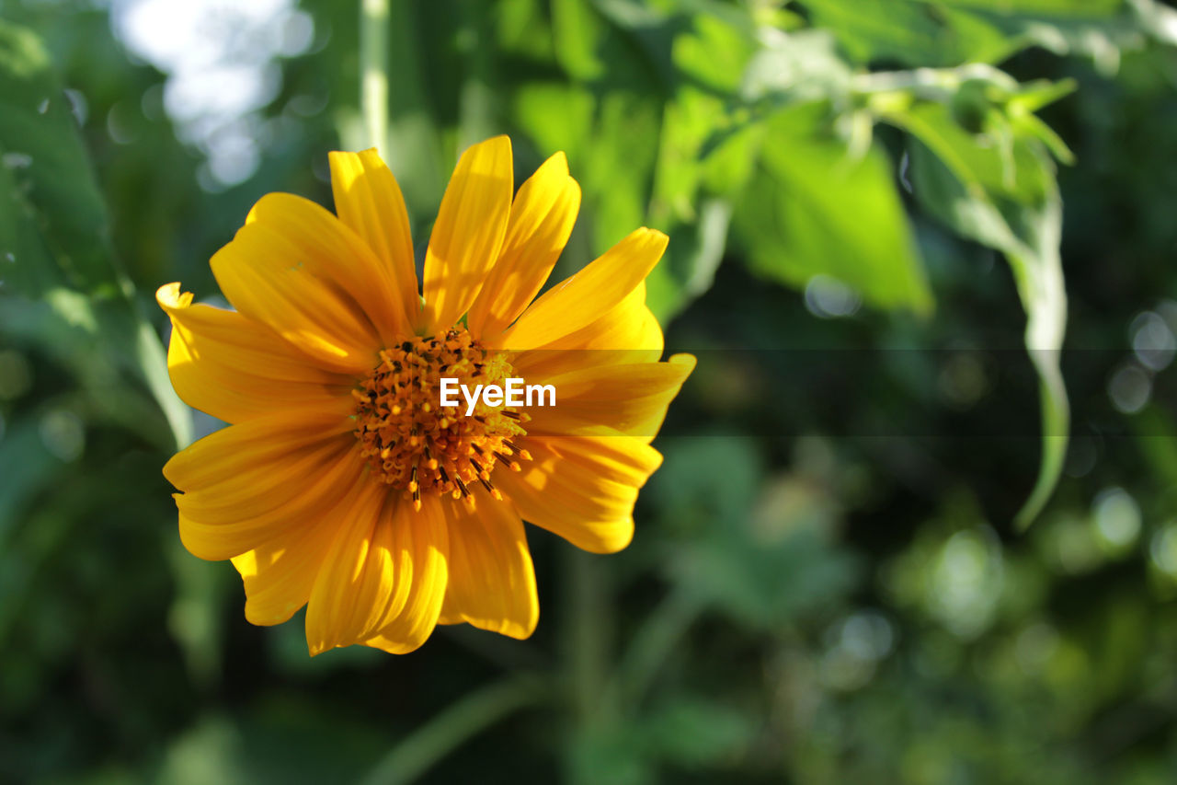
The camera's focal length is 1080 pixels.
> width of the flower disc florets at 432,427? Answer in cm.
3.1
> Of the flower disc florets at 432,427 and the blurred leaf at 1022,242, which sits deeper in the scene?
blurred leaf
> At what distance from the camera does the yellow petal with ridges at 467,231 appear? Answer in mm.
186
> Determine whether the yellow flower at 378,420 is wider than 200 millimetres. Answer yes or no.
No.
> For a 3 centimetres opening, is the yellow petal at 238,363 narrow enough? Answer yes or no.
Yes.
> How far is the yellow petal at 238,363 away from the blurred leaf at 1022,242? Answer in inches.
7.1
